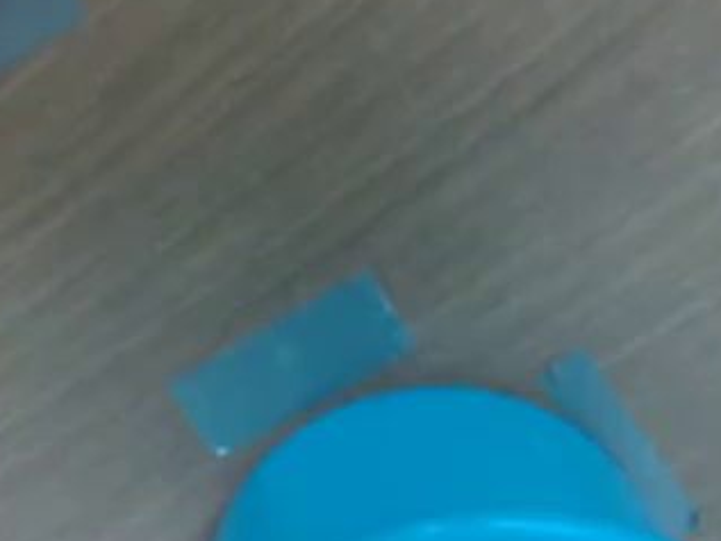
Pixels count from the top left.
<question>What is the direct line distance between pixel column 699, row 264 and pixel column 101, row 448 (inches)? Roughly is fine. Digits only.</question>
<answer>5</answer>
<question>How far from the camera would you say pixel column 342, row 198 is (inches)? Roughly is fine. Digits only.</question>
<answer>10</answer>
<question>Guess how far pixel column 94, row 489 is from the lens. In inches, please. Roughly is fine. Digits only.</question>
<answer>10</answer>
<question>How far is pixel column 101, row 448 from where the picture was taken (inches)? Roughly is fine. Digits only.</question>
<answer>10</answer>
